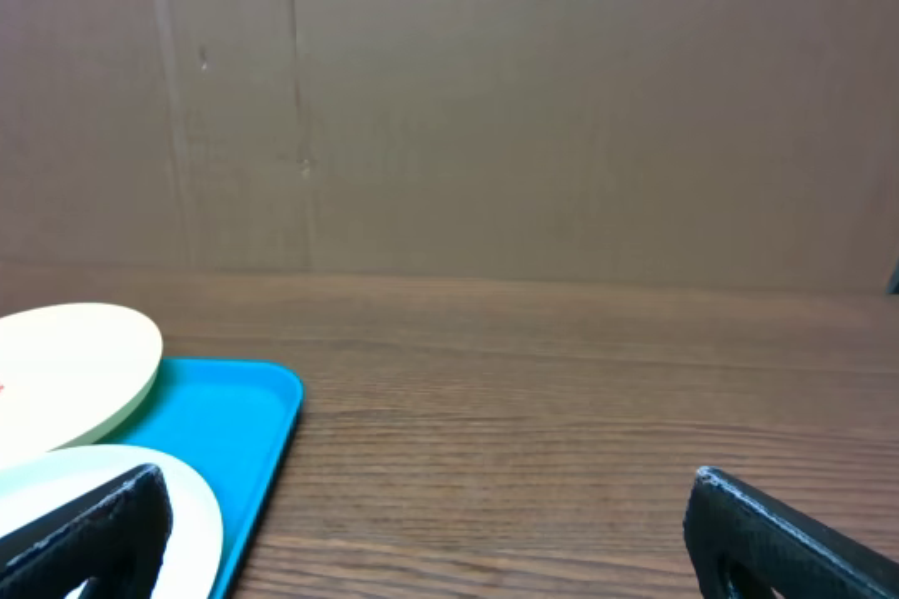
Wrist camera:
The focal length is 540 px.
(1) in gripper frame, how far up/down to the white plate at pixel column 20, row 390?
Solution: 16 cm down.
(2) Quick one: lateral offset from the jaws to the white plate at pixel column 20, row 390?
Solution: 30 cm to the left.
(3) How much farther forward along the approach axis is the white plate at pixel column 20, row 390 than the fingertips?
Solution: Approximately 26 cm.
